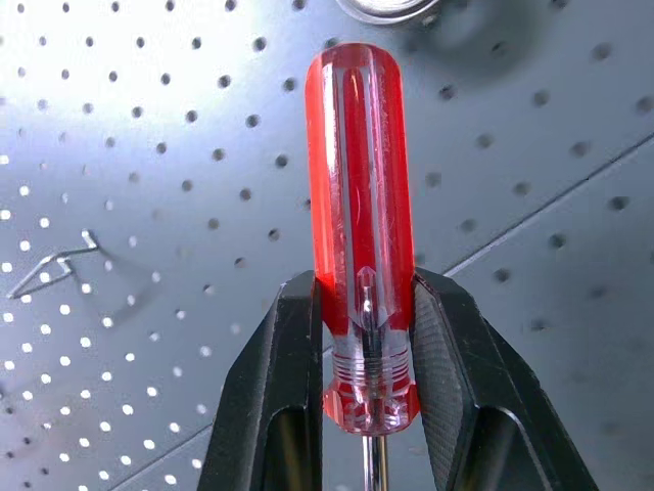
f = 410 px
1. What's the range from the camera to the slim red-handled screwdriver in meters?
0.090
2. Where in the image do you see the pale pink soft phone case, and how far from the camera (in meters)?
No pale pink soft phone case visible
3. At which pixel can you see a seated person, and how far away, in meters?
Not in view
